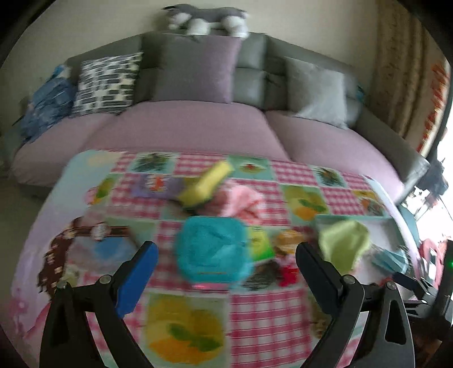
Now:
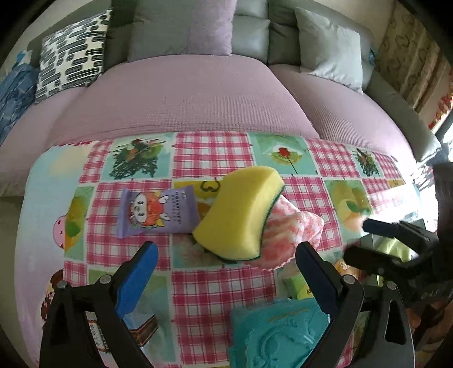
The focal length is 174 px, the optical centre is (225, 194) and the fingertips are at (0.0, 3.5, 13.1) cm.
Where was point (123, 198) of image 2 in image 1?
[140, 181]
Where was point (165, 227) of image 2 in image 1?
[162, 194]
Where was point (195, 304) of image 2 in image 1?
[170, 241]
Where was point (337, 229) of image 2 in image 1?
[285, 214]
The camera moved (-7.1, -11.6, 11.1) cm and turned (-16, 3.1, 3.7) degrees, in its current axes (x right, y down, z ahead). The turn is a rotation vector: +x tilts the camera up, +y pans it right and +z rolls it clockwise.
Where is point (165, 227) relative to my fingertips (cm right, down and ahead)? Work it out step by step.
Same point in image 1: (162, 194)
Lens distortion: small
Without the rotation = (162, 194) rotated by (16, -3.1, -3.7) degrees = (147, 148)
Shift in y = 148 - 227 = -79 px
Pixels from centre = 148 - 194 = -46 px
Depth = (focal length * move down - pixels from centre * move ahead) / shift = (174 * (-11.6) - (-46) * 11.1) / (-79) = (-2018.4 - (-510.6)) / (-79) = -1507.8 / (-79) = 19.1 cm
Right of the camera ≈ -7.0 cm
Down from the camera ≈ 3.8 cm
Offset = (right, down, depth) - fingertips = (-7.0, 3.8, 19.1) - (0.0, 3.5, 13.1) = (-7.0, 0.3, 6.0) cm
Between the fingers? no
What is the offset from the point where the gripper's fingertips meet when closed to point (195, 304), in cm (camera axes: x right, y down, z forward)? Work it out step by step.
Same point in image 1: (170, 241)
Lens distortion: too large to triangulate
Depth ≈ 16.7 cm
Right of the camera ≈ -3.4 cm
Down from the camera ≈ 12.4 cm
Offset = (right, down, depth) - fingertips = (-3.4, 12.4, 16.7) - (0.0, 3.5, 13.1) = (-3.4, 8.9, 3.6) cm
Between the fingers? no
